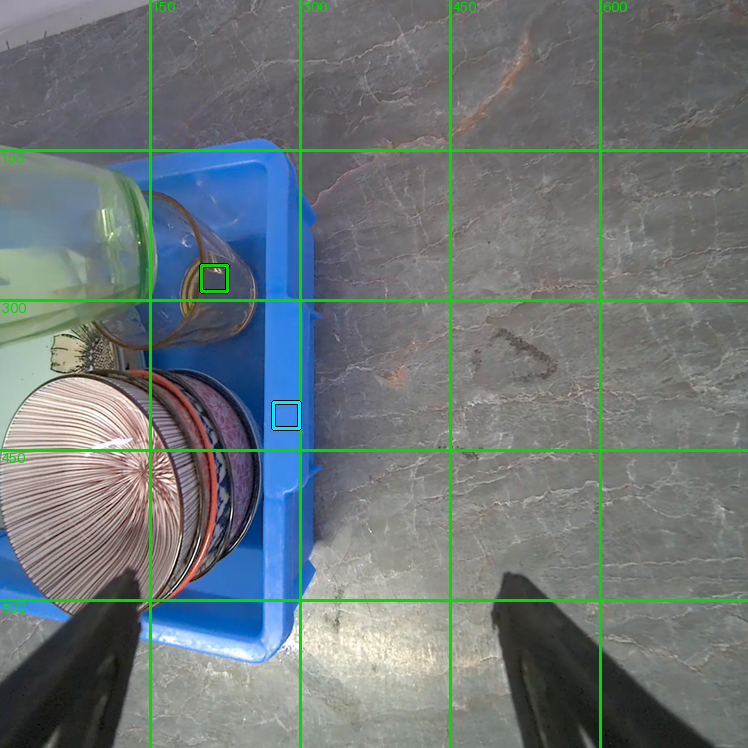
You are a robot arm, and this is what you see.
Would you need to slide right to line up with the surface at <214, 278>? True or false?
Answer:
False
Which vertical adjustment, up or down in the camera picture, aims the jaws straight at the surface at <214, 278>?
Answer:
Camera frame says up.
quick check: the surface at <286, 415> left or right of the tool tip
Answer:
It's left for the surface at <286, 415>.
